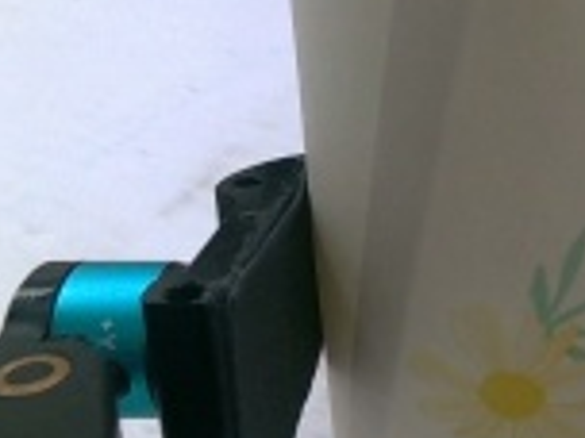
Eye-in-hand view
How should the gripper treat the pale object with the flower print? Hold it gently, without squeezing hard.
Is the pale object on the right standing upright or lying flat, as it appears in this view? It appears upright.
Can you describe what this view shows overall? A black gripper finger with a shiny blue cylindrical part comes in from the lower left and is up against a pale object on the right. The pale object has a yellow flower and green leaves on it. Behind them is a plain whitish surface.
Which is closer to where the photo was taken from, the point at column 559, row 28 or the point at column 75, row 324? Tell me briefly. Closer: the point at column 559, row 28
What's the distance to the point at column 402, row 90 from the camera position? No need to be exact. Tell me briefly. I'd say 7 cm.
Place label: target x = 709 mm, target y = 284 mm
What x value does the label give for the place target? The label gives an x value of 709 mm.
From where this photo was taken, how far away is the paper cup near column 559, row 228? No need to be exact. Tell me briefly. That's 6 cm.
